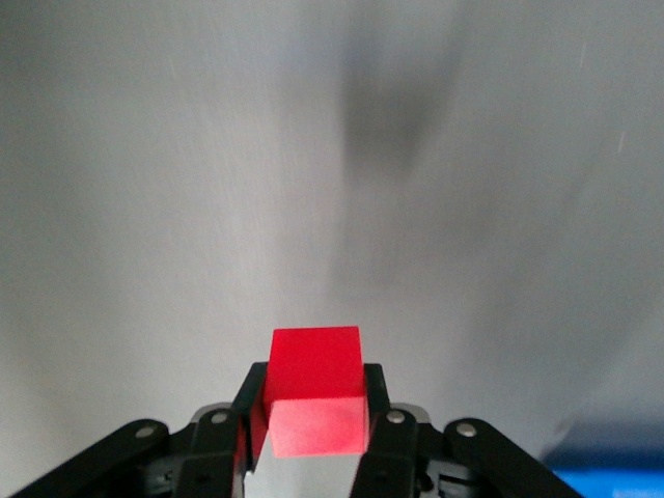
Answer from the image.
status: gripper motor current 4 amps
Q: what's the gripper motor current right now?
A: the gripper motor current is 4 amps.
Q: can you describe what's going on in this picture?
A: a black robot gripper is at the bottom of the view with a red block between its fingers. behind it is a mostly empty grey surface with blurry shadows, and a bit of something bright blue shows in the bottom right corner.
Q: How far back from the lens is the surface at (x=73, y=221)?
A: 240 mm
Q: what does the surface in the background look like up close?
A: it's a plain grey surface with a faint, fine grain and some soft shadows on it.
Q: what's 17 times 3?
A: it's 51
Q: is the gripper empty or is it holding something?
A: it looks like it's holding something, with a block between its two fingers.
